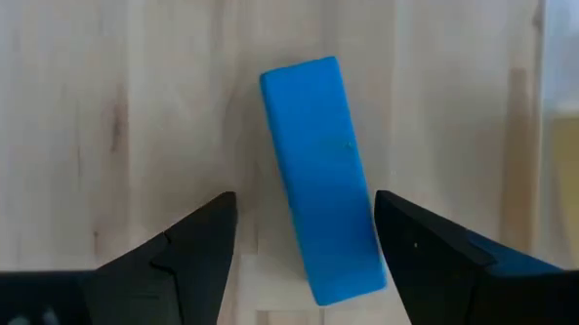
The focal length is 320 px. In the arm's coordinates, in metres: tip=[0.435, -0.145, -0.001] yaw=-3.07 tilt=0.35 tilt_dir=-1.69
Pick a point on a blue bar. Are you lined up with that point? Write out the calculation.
Blue bar: pixel (323, 178)
Going straight down, the gripper lands at: (309, 204)
Gap right in the image: about 0.003 m
Gap up in the image: about 0.011 m
Image right, in the arm's axes = (cos(yaw), sin(yaw)) = (cos(-3.07), sin(-3.07)) = (-0.997, -0.072)
Image up, in the arm's axes = (-sin(yaw), cos(yaw)) = (0.072, -0.997)
Move = gap right * image right + gap up * image up = 0.003 * (-0.997, -0.072) + 0.011 * (0.072, -0.997) = (-0.002, -0.011) m
Goal = tip + move = (0.435, -0.145) + (-0.002, -0.011) = (0.433, -0.156) m
Distance to move = sqrt((-0.002)^2 + (-0.011)^2) = 0.011 m
Lined up (within 0.02 m)? 0.011 < 0.02, so yes
